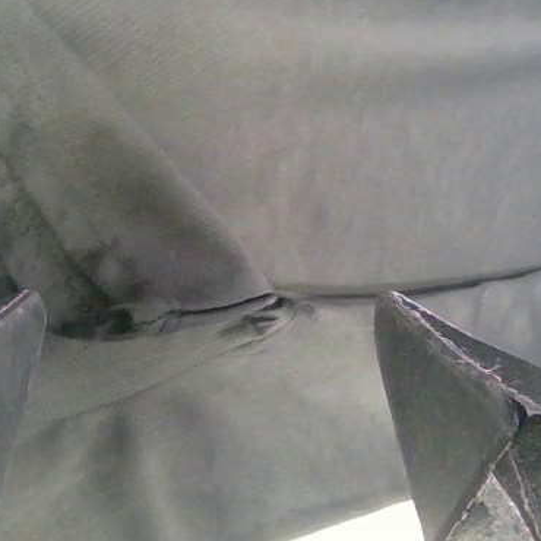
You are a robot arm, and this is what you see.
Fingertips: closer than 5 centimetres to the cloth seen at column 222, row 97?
No
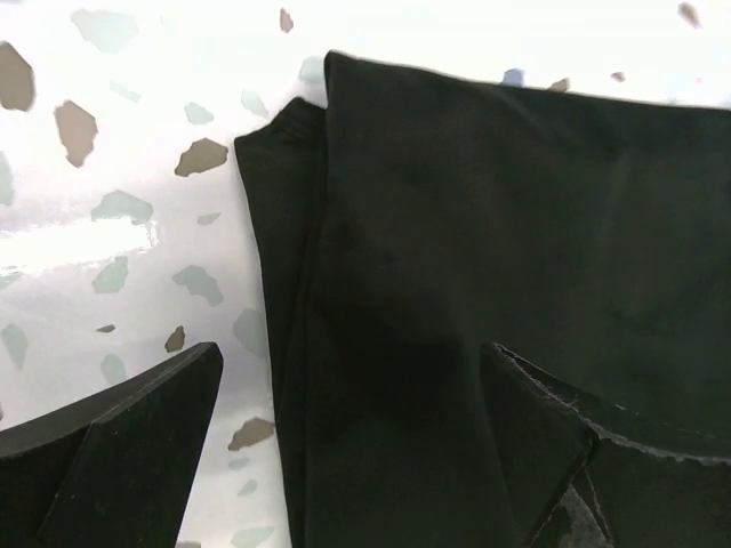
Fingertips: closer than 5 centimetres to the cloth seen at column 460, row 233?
No
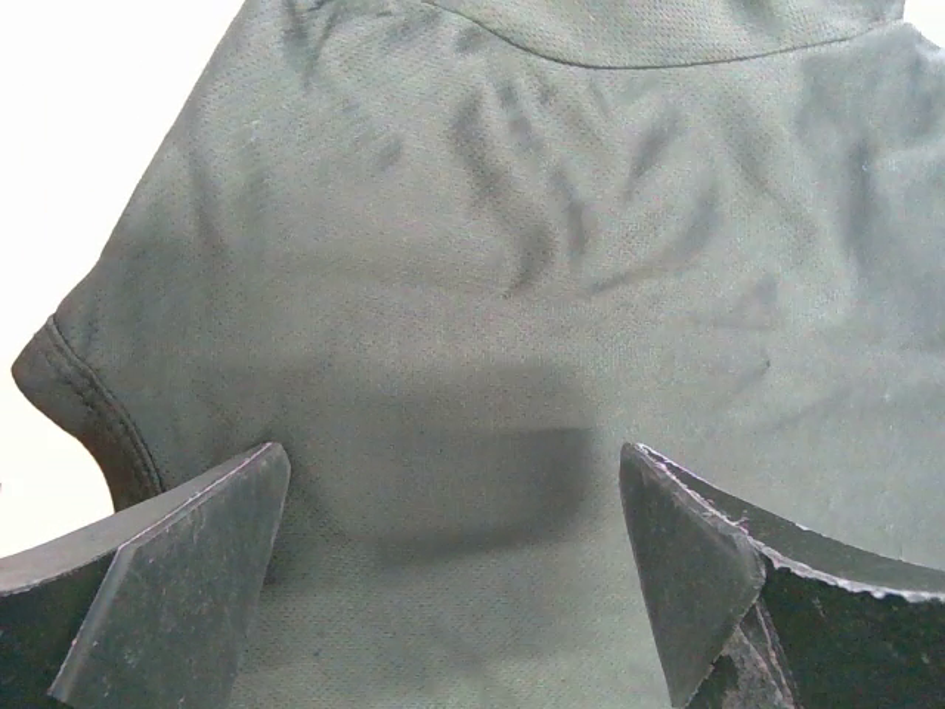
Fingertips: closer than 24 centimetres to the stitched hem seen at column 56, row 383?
Yes
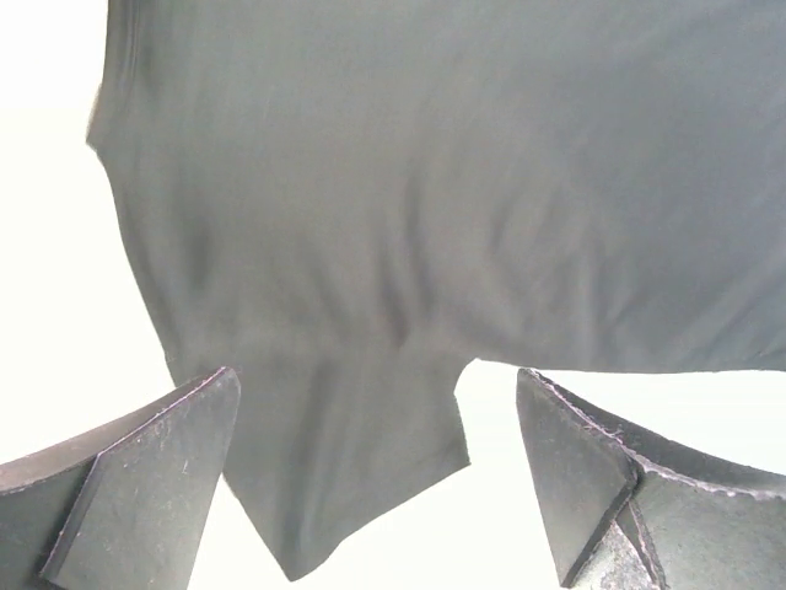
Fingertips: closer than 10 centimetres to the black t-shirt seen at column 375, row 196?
No
